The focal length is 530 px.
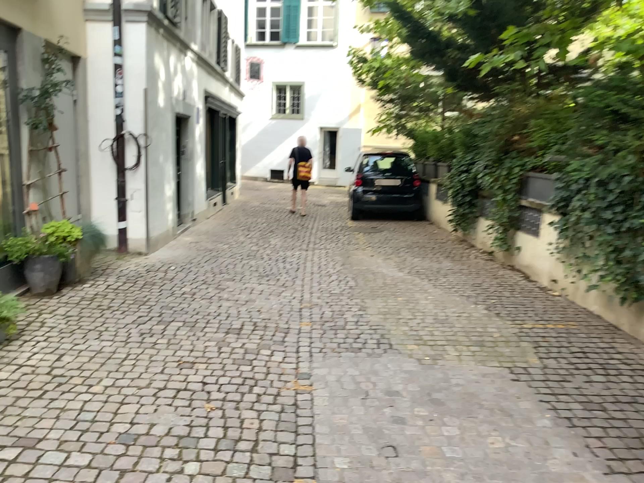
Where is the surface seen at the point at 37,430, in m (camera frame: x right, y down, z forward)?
(-1.34, 0.91, 2.56)

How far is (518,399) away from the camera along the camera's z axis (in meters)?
3.19

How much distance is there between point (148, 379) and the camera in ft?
10.7

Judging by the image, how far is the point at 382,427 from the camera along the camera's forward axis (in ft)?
9.30

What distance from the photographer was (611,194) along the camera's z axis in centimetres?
452

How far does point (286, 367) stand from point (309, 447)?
3.27 ft

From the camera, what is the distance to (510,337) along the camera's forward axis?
4.34 m

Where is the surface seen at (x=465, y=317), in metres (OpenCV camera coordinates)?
(1.35, 0.68, 4.84)

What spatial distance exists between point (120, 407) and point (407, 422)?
5.10 feet

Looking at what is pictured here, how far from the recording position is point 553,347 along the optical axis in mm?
4129

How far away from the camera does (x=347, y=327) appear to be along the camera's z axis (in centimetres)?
447

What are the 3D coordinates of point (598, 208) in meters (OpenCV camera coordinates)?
(2.50, -0.29, 4.74)

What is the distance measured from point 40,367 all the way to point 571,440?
3058mm

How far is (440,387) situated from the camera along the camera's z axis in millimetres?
3346

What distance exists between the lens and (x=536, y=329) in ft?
14.9

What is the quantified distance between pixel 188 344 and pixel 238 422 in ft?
3.89

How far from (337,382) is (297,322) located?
1210mm
